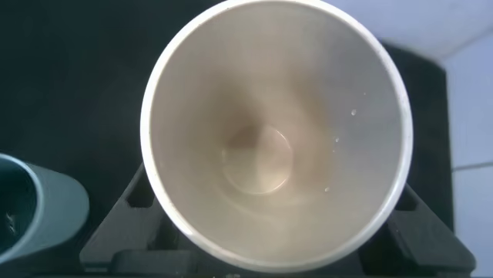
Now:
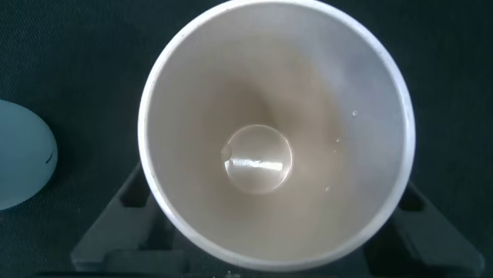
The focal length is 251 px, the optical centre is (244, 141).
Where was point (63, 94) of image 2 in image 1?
[100, 172]
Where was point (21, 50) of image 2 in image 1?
[79, 141]
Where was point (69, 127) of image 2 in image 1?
[100, 193]
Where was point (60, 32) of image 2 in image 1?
[106, 133]
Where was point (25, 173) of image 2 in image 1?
[77, 224]
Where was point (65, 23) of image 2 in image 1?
[110, 127]
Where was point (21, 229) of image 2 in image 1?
[51, 263]
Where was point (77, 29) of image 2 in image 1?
[117, 132]
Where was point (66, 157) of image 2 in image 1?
[94, 213]
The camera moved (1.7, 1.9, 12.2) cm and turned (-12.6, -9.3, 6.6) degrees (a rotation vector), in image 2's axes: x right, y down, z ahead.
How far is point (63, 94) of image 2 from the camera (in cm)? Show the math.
In image 1: (100, 172)
Lens distortion: small
Corrected for the turn = (100, 172) rotated by (12.6, 9.3, -6.6) degrees = (152, 129)
Shift in x = 152 - 63 = 89 px
Pixels from centre = 152 - 244 = -92 px
Depth = (focal length · move right - pixels from centre · move ahead) / shift = (251 · 1.7 - (-92) · 12.2) / 89 = (426.7 - (-1122.4)) / 89 = 1549.1 / 89 = 17.4 cm
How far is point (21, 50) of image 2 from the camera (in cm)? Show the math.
In image 1: (79, 141)
Lens distortion: small
Corrected for the turn = (79, 141) rotated by (12.6, 9.3, -6.6) degrees = (128, 103)
Shift in x = 128 - 21 = 107 px
Pixels from centre = 128 - 244 = -116 px
Depth = (focal length · move right - pixels from centre · move ahead) / shift = (251 · 1.7 - (-116) · 12.2) / 107 = (426.7 - (-1415.2)) / 107 = 1841.9 / 107 = 17.2 cm
